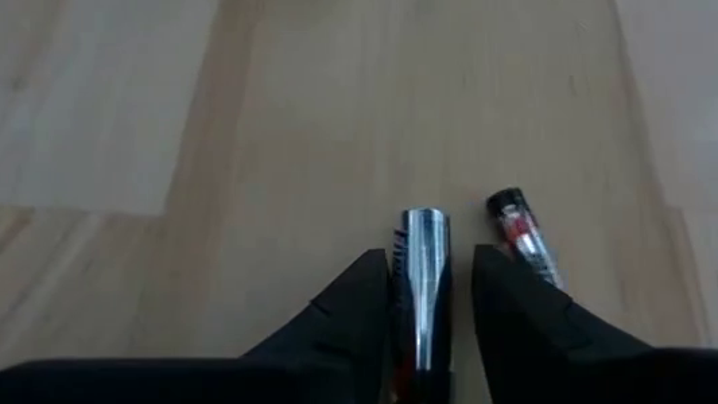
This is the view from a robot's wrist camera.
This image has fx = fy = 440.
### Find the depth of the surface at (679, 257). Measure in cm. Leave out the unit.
10.9

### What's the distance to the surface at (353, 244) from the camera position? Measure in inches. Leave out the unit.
4.2

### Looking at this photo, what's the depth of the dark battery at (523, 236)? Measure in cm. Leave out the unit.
10.2

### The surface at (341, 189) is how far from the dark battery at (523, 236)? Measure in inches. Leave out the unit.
1.8

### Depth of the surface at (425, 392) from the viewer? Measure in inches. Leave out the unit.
3.5

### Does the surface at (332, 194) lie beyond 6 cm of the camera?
yes

